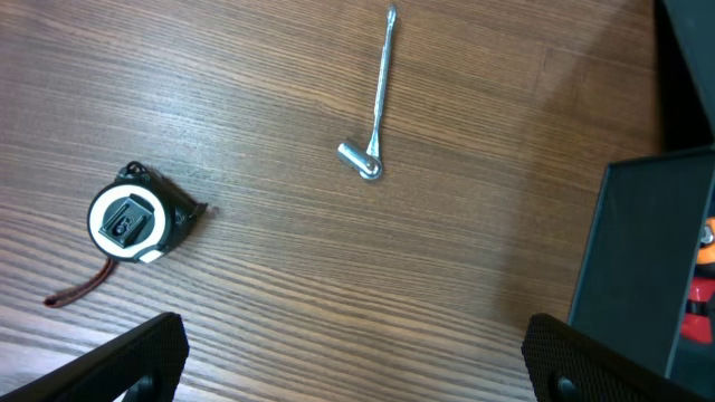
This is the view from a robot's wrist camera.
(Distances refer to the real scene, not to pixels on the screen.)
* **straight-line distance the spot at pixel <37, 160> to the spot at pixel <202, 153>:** 11.2 cm
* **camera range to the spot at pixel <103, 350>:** 7.1 cm
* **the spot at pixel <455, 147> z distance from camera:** 27.9 cm
